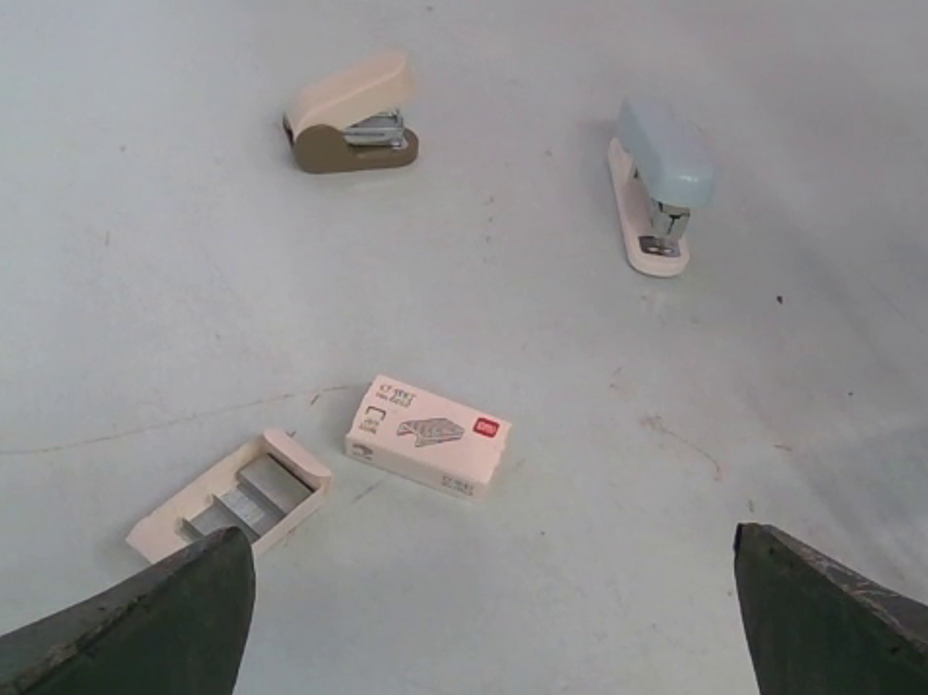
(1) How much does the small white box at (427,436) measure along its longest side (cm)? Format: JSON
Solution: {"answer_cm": 5.4}
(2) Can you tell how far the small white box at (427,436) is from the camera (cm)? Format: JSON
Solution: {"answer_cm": 30.1}
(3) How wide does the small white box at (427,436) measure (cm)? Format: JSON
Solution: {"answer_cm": 3.3}
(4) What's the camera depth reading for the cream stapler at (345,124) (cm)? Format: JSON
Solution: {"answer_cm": 39.7}
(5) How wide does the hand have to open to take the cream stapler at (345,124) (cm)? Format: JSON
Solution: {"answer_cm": 5.7}
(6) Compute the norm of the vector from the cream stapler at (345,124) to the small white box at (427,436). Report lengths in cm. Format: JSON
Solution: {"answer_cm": 18.5}
